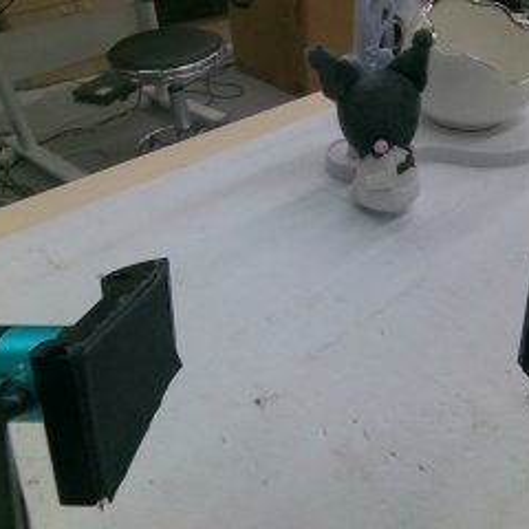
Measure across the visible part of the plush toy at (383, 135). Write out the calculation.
True span ≈ 10.1 cm
Edge pixels: (373, 71), (395, 210)
Apparent span = sqrt((395 - 373)^2 + (210 - 71)^2) = 141 px
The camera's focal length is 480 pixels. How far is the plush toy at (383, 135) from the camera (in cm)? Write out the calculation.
Depth = focal length * true span / apparent span = 480 * 10.1 / 141 = 34.4 cm
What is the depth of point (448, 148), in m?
0.430
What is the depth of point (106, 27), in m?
1.687
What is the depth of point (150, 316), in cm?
8.8
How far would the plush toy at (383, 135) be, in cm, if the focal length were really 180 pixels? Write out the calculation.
Depth = focal length * true span / apparent span = 180 * 10.1 / 141 = 12.9 cm
